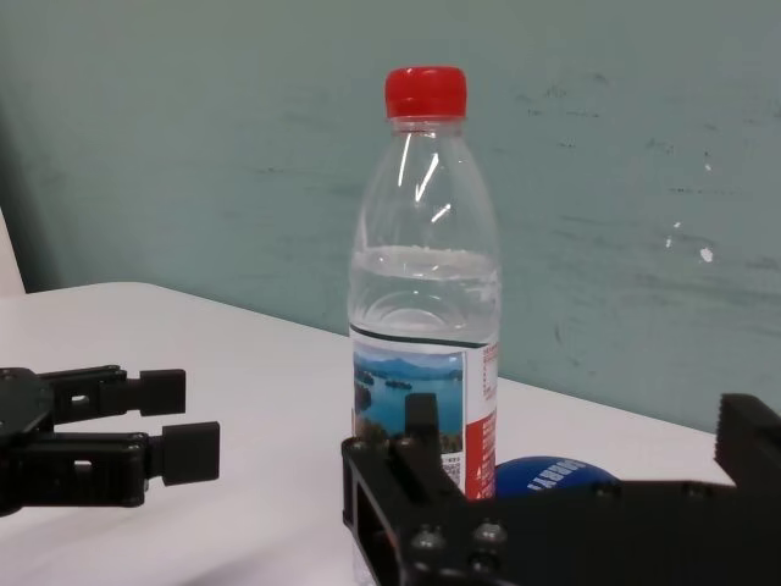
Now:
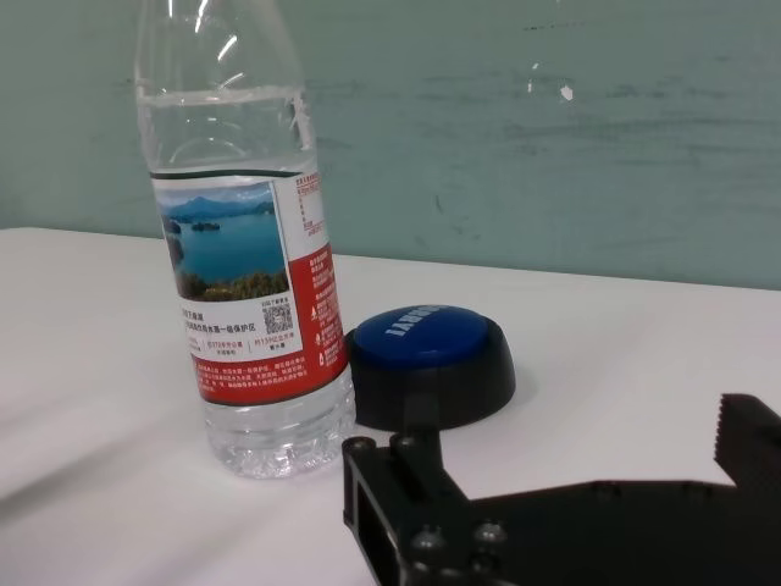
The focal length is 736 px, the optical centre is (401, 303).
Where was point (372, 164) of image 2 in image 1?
hidden
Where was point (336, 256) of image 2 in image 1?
hidden
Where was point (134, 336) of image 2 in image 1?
[259, 427]
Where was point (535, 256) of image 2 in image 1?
[650, 402]
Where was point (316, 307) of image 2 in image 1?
[481, 467]
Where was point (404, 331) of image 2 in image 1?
[544, 488]
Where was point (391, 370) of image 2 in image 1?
hidden
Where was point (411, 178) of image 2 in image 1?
[533, 305]
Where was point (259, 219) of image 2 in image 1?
[448, 384]
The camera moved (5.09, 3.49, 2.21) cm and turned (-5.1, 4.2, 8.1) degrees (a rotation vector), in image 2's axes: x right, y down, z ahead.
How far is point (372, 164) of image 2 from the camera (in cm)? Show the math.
Same point in image 1: hidden, so can't triangulate
Depth: about 60.2 cm
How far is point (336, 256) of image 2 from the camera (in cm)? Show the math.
Same point in image 1: hidden, so can't triangulate
Depth: about 64.4 cm
